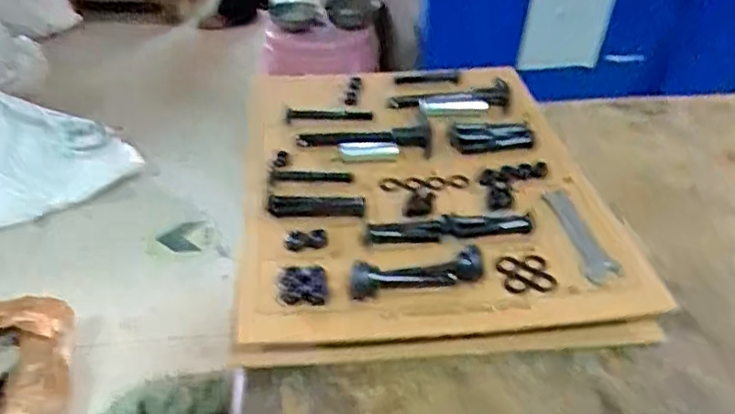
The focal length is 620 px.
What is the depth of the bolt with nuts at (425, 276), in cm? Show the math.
Edge pixels: (349, 282), (482, 262)
Actual span across the view ≈ 9.6 cm
Span in the image = √((482 - 349)² + (282 - 262)²) = 134 px
Depth = focal length · actual span / span in the image = 620 · 9.6 / 134 = 44.4 cm
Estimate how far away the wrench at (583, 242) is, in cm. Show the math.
Edge pixels: (544, 193), (609, 280)
Actual span across the view ≈ 8.5 cm
Span in the image = √((609 - 544)² + (280 - 193)²) = 109 px
Depth = focal length · actual span / span in the image = 620 · 8.5 / 109 = 48.3 cm
